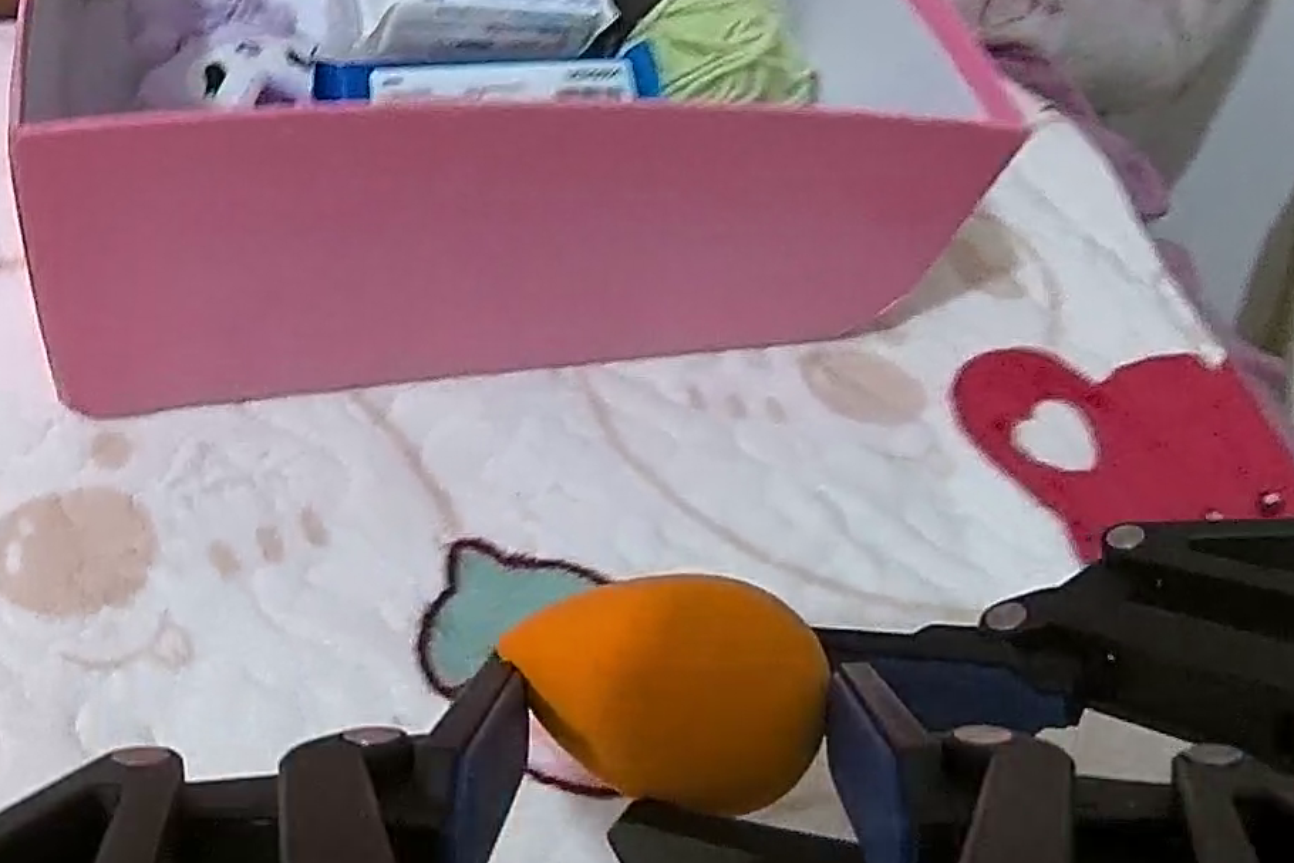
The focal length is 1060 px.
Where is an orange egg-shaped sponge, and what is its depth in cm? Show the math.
Pixel: (674, 695)
Endpoints: (638, 799), (683, 574)
Size in pixels = √((683 - 638)² + (799 - 574)²) = 229 px
Actual size ≈ 3.5 cm
Distance from the camera = focal length × actual size / size in pixels = 1060 × 3.5 / 229 = 16.2 cm
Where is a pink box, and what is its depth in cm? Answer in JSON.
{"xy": [488, 246], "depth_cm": 26.7}
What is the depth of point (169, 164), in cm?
20.2
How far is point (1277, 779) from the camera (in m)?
0.09
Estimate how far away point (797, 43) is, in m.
0.40
